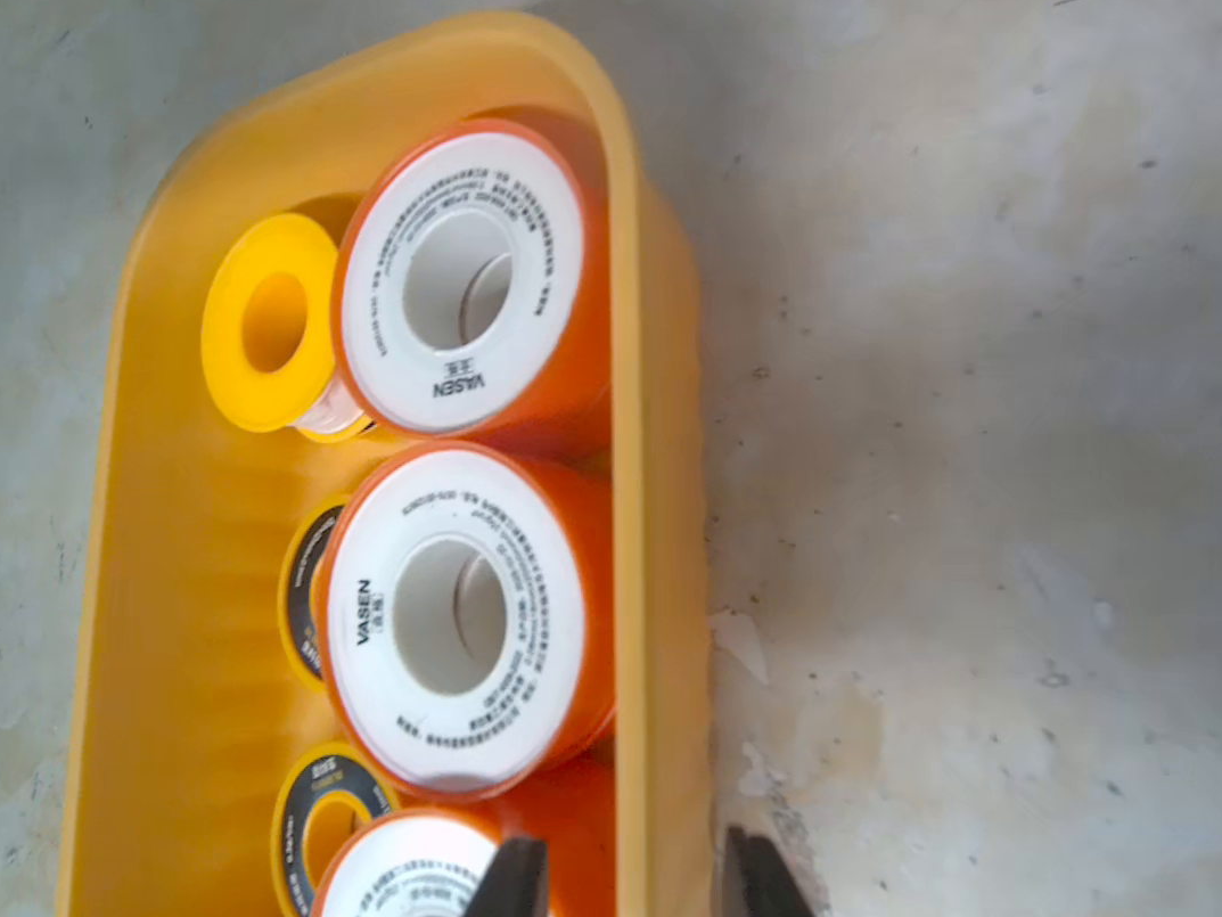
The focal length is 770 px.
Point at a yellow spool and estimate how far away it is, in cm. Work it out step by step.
Location: (277, 387)
Endpoints: (253, 225), (292, 425)
Apparent size = √((292 - 253)² + (425 - 225)²) = 204 px
Actual size ≈ 5.4 cm
Depth = focal length · actual size / apparent size = 770 · 5.4 / 204 = 20.4 cm
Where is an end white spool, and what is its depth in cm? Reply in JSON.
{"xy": [399, 891], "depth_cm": 15.5}
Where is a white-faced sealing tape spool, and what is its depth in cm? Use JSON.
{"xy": [467, 606], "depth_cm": 16.6}
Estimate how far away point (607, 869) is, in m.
0.148
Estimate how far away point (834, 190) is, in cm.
19.1
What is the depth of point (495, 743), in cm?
15.4
